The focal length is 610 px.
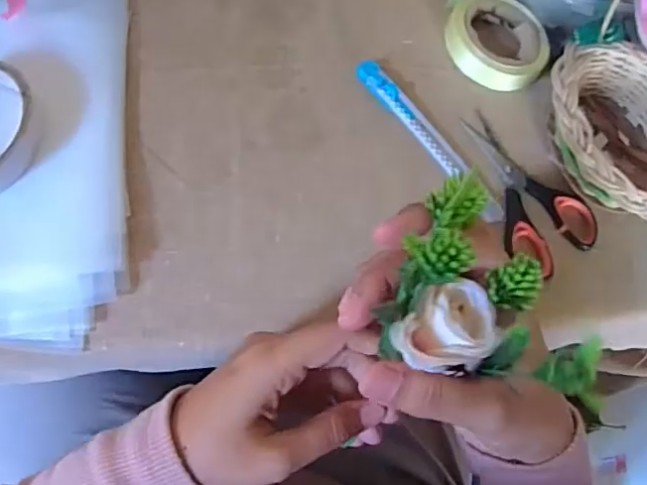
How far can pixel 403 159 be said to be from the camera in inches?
14.61

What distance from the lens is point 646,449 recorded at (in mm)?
870

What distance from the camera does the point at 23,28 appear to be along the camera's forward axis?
0.35m

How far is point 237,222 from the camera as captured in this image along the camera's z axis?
1.145ft

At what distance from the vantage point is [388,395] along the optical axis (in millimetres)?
224

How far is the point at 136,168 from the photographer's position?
0.34 m

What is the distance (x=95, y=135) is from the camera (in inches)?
13.32

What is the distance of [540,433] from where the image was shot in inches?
9.53

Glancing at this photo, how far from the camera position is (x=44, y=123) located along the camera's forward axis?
0.33 metres
